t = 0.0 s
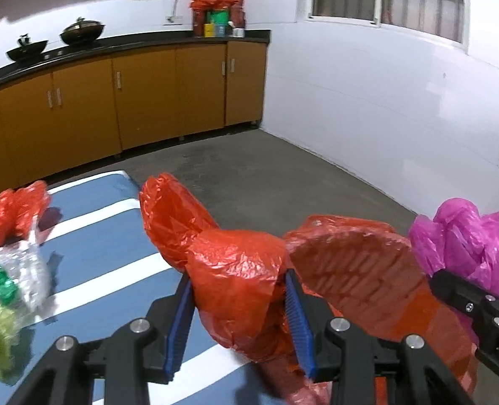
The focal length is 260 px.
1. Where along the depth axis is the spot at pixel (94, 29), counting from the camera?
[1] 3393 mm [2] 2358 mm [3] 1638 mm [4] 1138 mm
[4]
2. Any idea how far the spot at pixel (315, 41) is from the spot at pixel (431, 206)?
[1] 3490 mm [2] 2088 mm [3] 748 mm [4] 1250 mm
[4]
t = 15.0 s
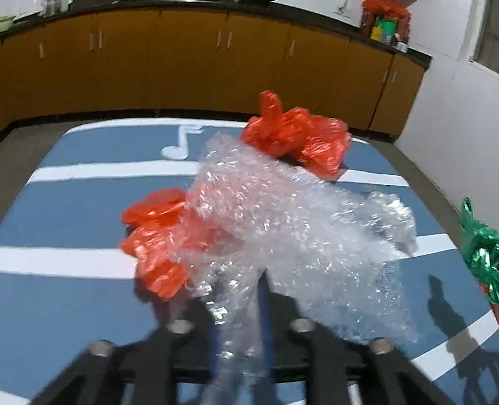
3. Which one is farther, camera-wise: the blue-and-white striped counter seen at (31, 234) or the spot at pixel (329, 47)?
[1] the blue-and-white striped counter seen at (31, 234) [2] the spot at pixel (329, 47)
[2]
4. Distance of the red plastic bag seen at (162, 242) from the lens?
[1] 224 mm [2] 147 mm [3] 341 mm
[2]
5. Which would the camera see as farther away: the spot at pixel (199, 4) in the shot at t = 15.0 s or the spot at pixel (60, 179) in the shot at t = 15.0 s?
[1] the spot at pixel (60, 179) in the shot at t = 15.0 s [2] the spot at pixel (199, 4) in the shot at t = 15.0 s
[2]
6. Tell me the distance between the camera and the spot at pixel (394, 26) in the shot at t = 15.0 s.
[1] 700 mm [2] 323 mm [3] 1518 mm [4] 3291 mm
[3]
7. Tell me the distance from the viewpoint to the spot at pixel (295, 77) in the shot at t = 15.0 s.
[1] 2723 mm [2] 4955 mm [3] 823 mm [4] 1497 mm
[4]
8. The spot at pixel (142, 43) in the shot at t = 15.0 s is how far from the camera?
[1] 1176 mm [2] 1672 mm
[1]
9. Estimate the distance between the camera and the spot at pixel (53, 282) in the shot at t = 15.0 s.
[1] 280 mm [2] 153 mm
[2]
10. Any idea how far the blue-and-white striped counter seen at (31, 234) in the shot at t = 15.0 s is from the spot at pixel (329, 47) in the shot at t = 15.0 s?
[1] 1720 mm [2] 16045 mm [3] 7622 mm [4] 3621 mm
[1]
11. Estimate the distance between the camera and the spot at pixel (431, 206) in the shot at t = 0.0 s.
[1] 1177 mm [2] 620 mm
[1]
